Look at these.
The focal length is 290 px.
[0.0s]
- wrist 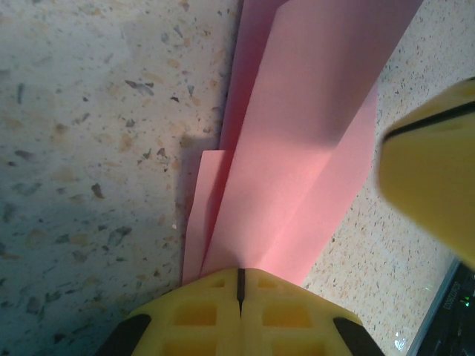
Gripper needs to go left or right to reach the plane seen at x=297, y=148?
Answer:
Right
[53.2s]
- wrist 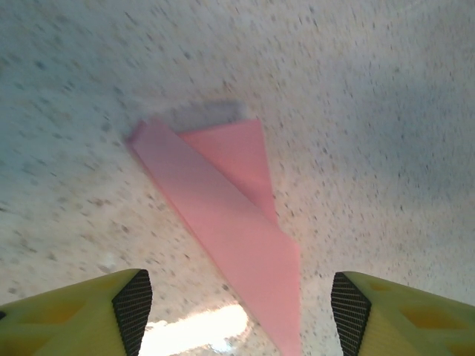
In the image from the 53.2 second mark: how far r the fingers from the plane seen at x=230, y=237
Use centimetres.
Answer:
9 cm
